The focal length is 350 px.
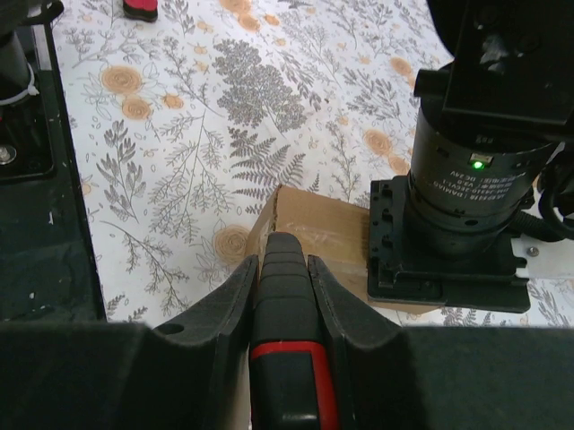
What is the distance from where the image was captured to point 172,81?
1.267 ft

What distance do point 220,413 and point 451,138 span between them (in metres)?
0.125

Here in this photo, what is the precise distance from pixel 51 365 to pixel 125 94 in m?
0.385

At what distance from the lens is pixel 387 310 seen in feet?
1.117

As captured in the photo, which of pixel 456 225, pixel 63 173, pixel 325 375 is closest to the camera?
pixel 325 375

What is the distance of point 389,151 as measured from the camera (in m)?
0.445

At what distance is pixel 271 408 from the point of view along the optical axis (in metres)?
0.065

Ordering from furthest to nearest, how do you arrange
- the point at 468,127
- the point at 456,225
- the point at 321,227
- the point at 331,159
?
the point at 331,159
the point at 321,227
the point at 456,225
the point at 468,127

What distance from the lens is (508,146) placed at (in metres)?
0.130

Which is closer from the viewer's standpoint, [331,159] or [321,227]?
[321,227]

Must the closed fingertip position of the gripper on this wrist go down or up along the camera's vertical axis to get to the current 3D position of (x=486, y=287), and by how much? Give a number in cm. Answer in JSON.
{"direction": "down", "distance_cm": 2.4}

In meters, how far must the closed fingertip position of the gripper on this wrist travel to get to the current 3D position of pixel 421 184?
0.082

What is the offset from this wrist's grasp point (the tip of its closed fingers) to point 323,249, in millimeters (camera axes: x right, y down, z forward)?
(26, 2, 91)

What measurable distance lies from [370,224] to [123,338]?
0.738 ft

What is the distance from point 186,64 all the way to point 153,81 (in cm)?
4.9

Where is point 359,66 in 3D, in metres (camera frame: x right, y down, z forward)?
(0.104, -0.221, 0.509)

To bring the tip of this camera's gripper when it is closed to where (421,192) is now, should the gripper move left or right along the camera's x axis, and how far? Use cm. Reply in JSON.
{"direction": "right", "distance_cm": 7.0}

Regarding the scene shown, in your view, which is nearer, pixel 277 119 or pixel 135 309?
pixel 135 309

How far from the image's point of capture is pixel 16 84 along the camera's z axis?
0.300m

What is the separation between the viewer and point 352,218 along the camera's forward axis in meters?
0.260

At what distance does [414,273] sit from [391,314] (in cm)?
13.7

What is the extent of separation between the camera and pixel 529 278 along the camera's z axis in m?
0.207

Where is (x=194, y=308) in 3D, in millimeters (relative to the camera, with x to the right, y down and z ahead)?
(-24, 23, 89)

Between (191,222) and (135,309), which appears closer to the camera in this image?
(135,309)

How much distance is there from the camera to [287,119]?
0.415 m

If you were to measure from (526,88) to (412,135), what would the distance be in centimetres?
39.2

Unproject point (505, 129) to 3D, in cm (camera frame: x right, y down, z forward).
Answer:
(8.2, -3.4, 13.0)
